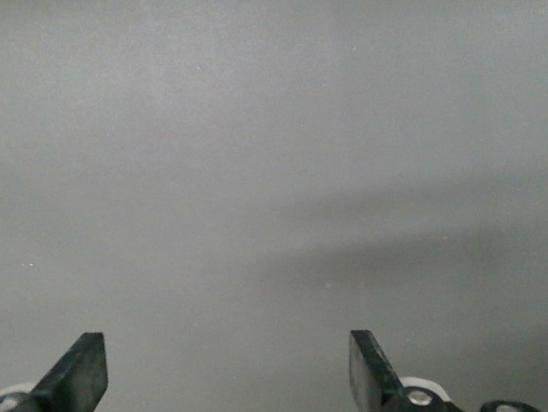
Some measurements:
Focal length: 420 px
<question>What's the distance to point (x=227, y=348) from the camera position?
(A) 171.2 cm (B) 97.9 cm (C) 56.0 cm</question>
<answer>C</answer>
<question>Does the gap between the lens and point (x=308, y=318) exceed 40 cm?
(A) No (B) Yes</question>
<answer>B</answer>
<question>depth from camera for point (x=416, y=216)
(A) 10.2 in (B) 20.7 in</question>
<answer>B</answer>
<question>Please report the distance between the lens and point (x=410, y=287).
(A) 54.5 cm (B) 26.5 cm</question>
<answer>A</answer>
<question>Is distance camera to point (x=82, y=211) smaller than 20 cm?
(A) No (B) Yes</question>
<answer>A</answer>
